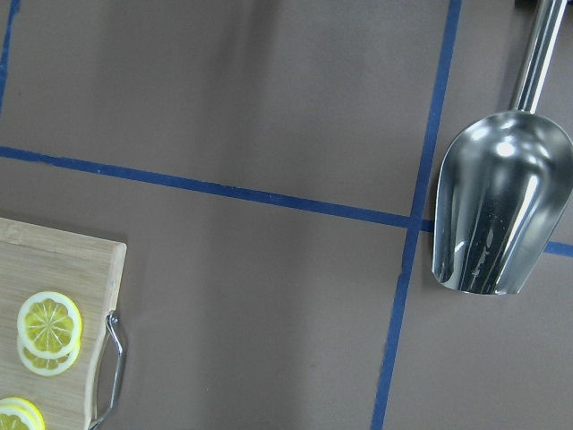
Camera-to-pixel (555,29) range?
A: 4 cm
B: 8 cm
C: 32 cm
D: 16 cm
C
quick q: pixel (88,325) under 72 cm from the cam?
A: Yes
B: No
A
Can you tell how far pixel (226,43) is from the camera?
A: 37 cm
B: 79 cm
A
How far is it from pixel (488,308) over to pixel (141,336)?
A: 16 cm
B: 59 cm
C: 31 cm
C
